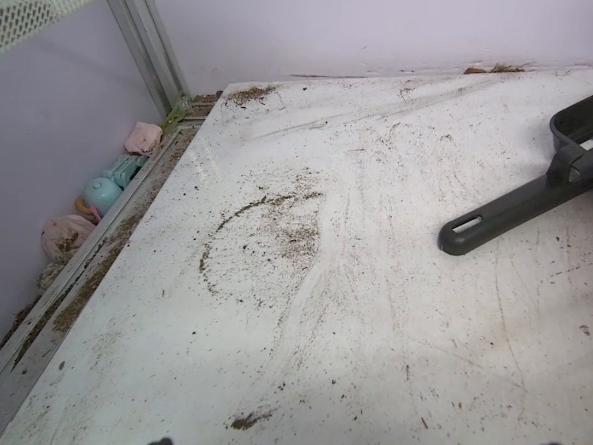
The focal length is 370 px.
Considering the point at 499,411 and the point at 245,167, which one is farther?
the point at 245,167

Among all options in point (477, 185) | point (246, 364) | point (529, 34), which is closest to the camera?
point (246, 364)

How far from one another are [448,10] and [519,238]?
0.253 metres

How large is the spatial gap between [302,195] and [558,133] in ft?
0.639

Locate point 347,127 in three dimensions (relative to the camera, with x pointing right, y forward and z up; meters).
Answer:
(0.051, 0.353, 0.082)

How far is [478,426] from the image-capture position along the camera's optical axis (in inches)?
6.00

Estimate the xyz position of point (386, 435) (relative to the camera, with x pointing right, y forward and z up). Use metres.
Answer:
(0.042, 0.161, -0.093)

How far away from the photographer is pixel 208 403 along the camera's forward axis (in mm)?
195

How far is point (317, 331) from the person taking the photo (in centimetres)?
20.9

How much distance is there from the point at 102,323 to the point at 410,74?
1.194ft

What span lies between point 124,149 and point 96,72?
71 mm

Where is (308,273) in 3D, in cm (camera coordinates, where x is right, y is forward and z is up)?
(1.0, 24.2, -3.2)

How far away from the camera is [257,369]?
7.96 inches

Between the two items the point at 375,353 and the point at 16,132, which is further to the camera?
the point at 16,132

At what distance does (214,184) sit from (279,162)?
2.25 inches

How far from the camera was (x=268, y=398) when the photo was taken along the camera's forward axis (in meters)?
0.189

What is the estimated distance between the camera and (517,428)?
14.7 centimetres

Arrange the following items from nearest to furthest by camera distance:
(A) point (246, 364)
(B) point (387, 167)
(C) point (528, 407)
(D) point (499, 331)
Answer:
(C) point (528, 407) < (D) point (499, 331) < (A) point (246, 364) < (B) point (387, 167)

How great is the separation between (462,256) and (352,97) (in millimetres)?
223

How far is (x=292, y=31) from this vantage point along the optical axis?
0.421 meters

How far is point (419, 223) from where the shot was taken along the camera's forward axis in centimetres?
25.1

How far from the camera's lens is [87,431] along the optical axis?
20.1cm

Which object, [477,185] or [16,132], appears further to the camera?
[16,132]
